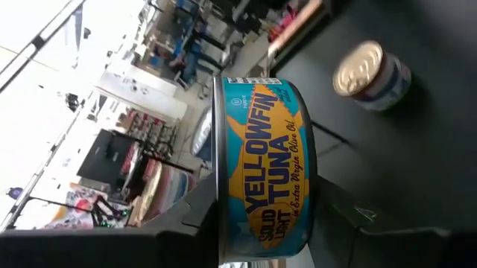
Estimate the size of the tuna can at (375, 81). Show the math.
True size: about 10.8 cm
Edges: (344, 58), (400, 100)
Size in the image = sqrt((400 - 344)^2 + (100 - 58)^2) = 70 px
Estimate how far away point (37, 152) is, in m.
4.112
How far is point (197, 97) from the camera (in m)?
5.714
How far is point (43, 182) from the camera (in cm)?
408.8
